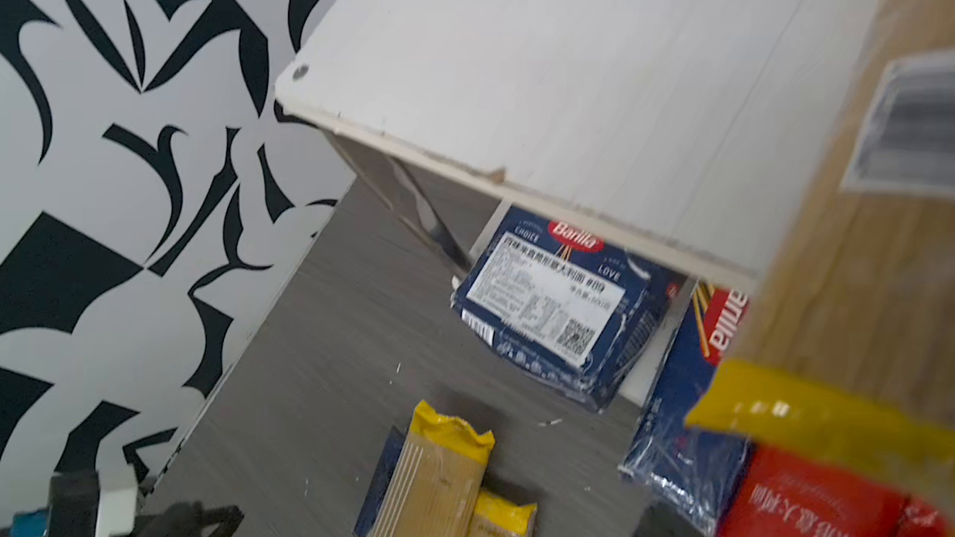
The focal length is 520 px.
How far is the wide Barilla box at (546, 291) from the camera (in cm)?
41.5
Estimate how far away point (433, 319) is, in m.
0.615
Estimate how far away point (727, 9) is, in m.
0.200
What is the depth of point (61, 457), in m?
0.674
